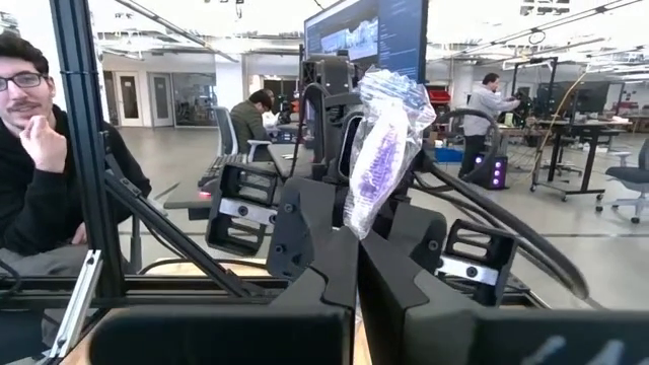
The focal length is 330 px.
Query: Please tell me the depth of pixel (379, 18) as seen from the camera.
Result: About 907 mm from the camera.
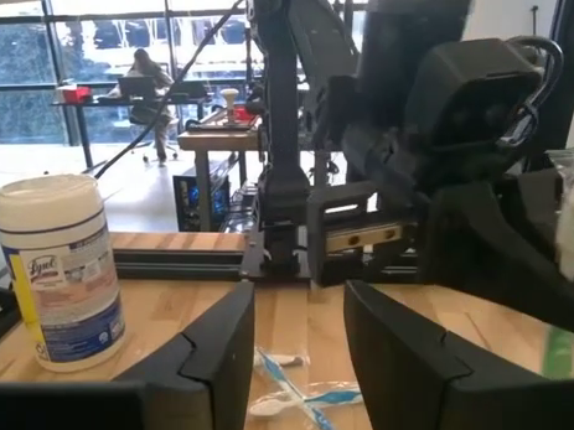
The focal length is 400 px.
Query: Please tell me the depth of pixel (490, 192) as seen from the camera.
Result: About 199 mm from the camera.
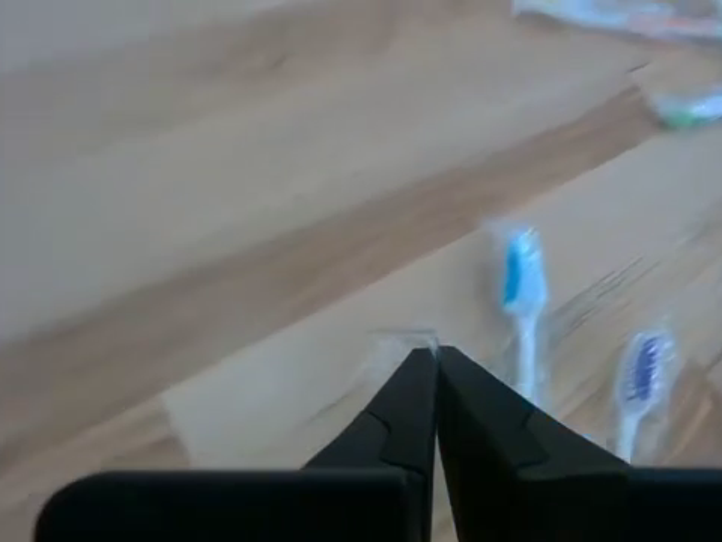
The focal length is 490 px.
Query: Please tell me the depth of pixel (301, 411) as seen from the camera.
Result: About 158 mm from the camera.
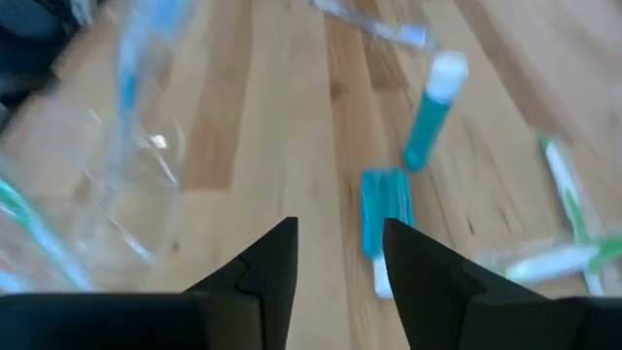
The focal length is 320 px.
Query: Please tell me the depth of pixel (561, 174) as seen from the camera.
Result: About 240 mm from the camera.
